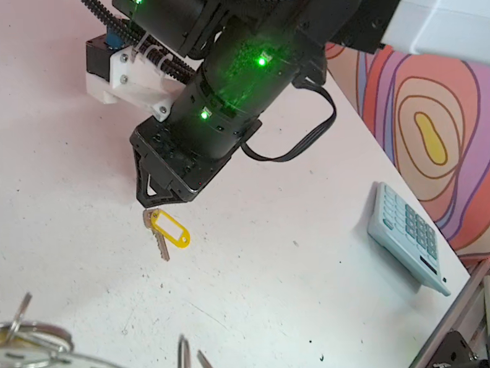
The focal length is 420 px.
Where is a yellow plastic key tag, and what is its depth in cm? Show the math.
Position in the image: (183, 238)
Edge pixels: (151, 213), (189, 244)
Span in the image = sqrt((189 - 151)^2 + (244 - 213)^2) = 49 px
Actual span ≈ 5.1 cm
Depth = focal length * actual span / span in the image = 420 * 5.1 / 49 = 43.7 cm
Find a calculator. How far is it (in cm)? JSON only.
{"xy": [398, 228], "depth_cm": 59.6}
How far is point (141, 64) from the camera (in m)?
0.344
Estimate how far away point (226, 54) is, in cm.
27.0
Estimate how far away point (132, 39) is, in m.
0.321
